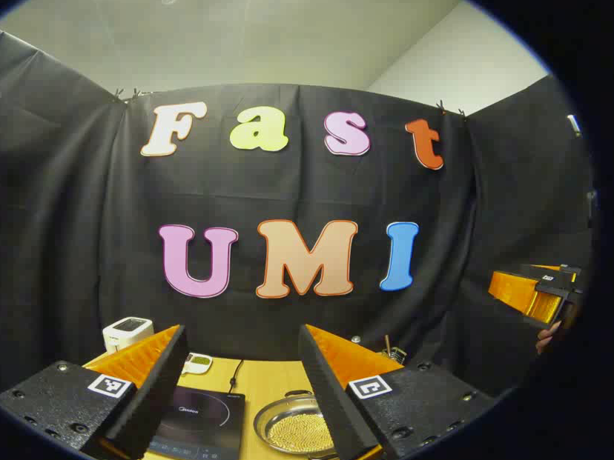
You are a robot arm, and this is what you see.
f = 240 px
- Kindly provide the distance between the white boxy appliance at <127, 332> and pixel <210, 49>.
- Around 79.5 in.
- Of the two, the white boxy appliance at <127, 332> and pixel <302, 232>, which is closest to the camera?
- The white boxy appliance at <127, 332>.
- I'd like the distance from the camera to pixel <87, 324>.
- Around 21.3 in.
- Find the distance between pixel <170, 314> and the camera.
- Around 29.1 in.
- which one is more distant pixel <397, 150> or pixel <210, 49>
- Pixel <210, 49>.
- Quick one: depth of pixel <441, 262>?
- Around 38.6 in.
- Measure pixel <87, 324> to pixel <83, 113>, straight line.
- Around 42.3 in.
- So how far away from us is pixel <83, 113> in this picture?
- Around 22.9 in.
